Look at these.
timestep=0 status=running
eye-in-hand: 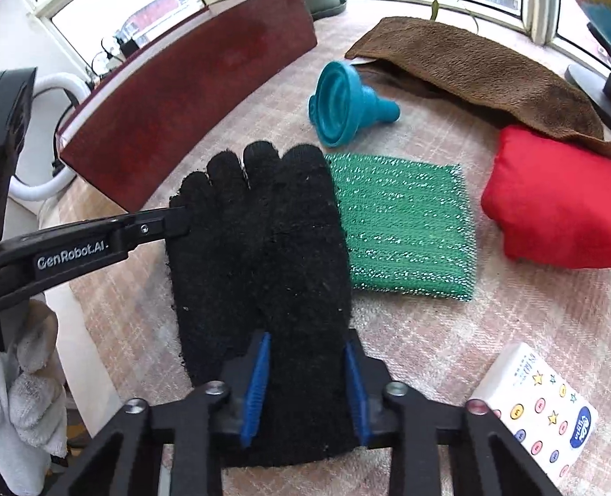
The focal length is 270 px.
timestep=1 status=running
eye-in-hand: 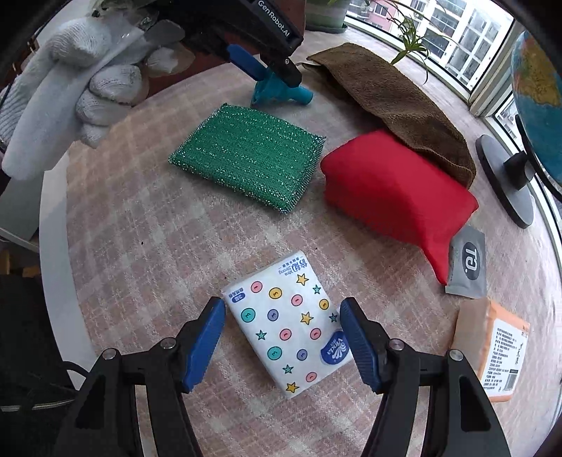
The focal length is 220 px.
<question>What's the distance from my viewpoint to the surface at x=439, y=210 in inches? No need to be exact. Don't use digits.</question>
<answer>five inches</answer>
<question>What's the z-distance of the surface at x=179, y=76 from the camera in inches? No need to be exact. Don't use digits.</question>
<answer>nine inches</answer>
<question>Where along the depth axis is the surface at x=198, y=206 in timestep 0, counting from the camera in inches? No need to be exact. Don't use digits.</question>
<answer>seven inches</answer>
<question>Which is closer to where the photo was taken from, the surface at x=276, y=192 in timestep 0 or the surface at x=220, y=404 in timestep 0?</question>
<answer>the surface at x=220, y=404 in timestep 0</answer>
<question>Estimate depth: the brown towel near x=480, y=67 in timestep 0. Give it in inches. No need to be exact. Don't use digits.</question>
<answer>five inches</answer>
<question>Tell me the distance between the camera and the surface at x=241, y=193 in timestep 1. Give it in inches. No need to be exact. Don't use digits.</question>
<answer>six inches</answer>
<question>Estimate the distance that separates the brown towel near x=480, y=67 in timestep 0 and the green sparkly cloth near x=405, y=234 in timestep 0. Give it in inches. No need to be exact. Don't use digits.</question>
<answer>six inches</answer>
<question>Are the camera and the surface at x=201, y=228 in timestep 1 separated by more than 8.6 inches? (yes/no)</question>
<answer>no</answer>
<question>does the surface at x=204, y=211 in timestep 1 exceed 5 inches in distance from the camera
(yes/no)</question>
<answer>yes</answer>
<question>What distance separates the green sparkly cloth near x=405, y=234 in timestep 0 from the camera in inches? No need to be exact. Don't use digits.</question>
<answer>five inches</answer>
